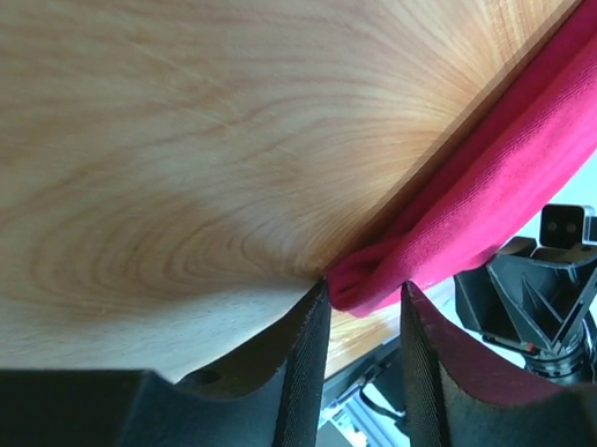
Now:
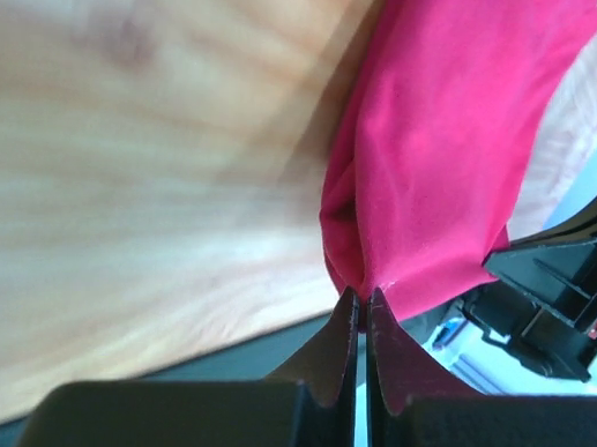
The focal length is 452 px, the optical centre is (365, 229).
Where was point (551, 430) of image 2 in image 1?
on the gripper
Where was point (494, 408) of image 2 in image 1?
on the gripper
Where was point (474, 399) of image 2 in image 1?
on the gripper
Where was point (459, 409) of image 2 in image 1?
on the gripper
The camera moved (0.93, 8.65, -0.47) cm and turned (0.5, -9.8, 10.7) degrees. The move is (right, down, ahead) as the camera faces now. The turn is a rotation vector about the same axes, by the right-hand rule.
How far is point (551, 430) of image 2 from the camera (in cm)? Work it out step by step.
Match in image 1: it moves with the camera, so can't triangulate
Estimated depth ≈ 3.1 cm
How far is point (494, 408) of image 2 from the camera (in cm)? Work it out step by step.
Match in image 1: it moves with the camera, so can't triangulate
Estimated depth ≈ 3.2 cm
